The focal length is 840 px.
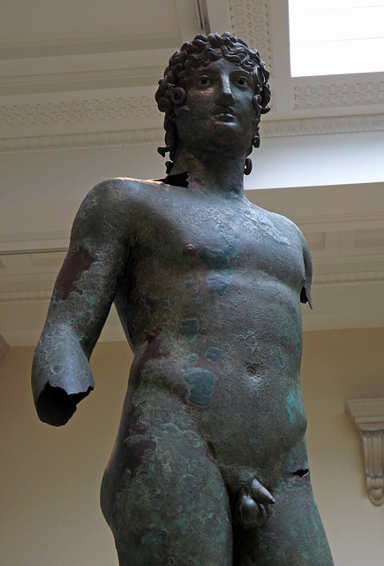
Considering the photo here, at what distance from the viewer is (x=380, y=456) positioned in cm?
971

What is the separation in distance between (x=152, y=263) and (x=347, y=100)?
6.04 meters

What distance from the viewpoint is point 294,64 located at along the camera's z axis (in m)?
8.02

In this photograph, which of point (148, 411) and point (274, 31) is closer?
point (148, 411)

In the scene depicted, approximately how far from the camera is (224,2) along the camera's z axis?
7180 millimetres

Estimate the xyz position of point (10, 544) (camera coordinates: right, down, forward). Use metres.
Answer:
(-2.09, 3.00, 9.62)

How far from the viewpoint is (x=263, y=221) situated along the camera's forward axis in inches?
107

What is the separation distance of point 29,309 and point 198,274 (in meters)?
8.45

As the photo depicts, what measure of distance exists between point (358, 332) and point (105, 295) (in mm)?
8646

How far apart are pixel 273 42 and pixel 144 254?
546cm

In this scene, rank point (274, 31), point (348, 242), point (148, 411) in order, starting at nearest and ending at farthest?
point (148, 411), point (274, 31), point (348, 242)

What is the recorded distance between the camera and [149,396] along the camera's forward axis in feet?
7.29

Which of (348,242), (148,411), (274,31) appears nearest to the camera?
(148,411)

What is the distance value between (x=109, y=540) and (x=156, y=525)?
787cm

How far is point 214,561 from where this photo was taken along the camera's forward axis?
2053mm

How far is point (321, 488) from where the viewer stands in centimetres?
960

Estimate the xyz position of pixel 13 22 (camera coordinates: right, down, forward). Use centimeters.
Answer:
(-162, -236, 760)

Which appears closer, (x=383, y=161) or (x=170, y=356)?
(x=170, y=356)

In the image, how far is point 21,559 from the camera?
949cm

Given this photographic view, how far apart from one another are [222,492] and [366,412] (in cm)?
810

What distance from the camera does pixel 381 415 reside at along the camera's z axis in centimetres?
986

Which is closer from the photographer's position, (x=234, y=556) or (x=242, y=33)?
(x=234, y=556)

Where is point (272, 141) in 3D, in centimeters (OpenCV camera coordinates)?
(79, -138, 822)
